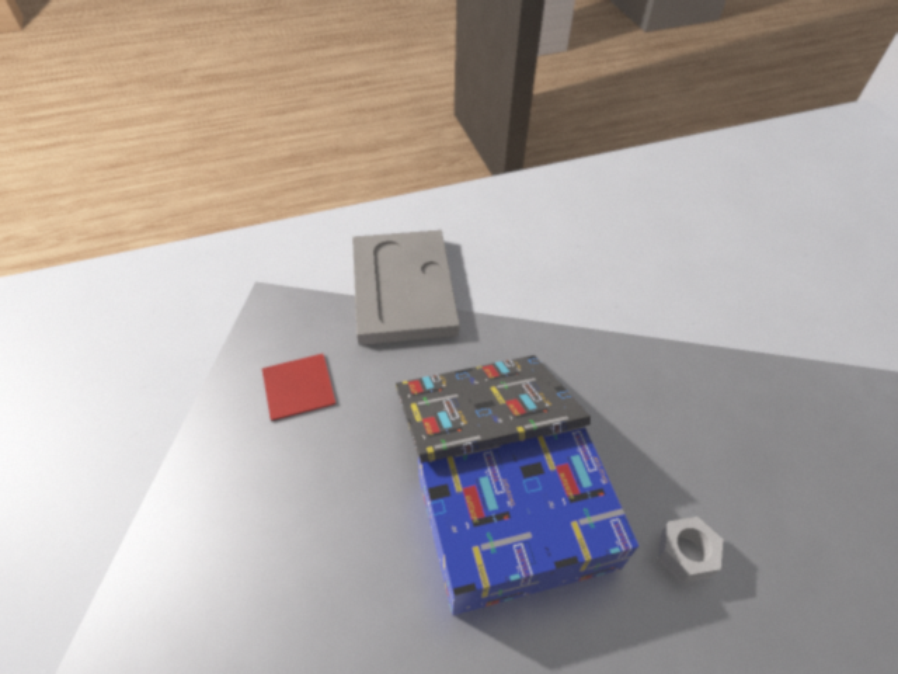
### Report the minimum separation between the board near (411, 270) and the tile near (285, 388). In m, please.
~0.03 metres

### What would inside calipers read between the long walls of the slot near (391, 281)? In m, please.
~0.03 metres

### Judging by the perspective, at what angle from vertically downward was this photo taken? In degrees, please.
~38 degrees

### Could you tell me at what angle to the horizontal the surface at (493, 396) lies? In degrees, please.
~30 degrees

